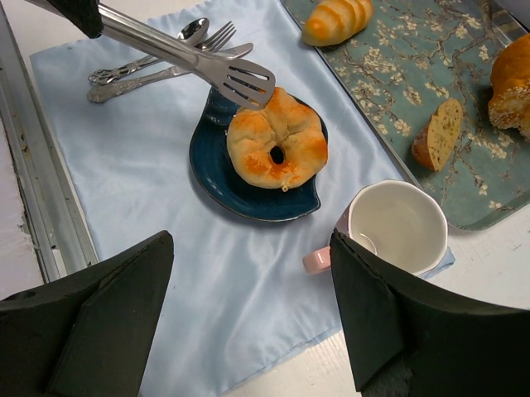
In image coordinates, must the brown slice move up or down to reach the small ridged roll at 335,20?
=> Up
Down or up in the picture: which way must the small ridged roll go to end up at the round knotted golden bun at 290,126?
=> Down
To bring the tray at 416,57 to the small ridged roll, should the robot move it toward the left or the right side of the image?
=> Left
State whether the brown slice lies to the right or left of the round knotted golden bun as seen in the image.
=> Right
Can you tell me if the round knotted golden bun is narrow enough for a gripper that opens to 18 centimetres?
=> Yes
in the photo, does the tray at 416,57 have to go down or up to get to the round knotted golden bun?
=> Down
